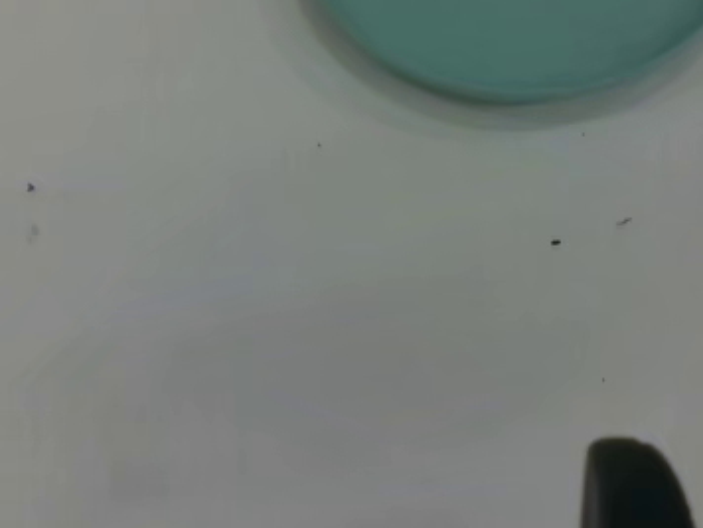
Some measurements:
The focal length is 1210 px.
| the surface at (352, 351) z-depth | 17.9 in |
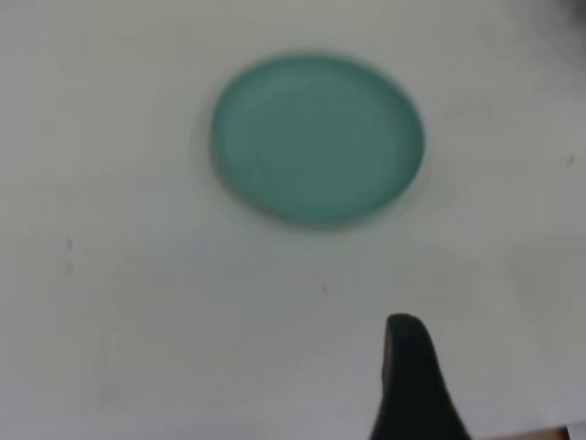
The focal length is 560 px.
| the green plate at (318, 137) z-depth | 21.0 in |
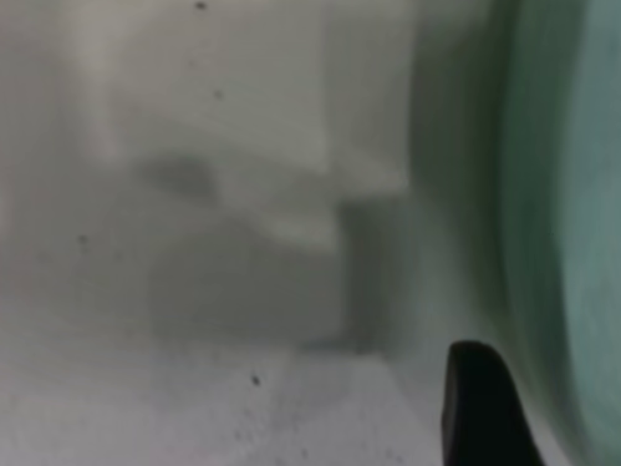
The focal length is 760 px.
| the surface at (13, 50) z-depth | 3.9 in |
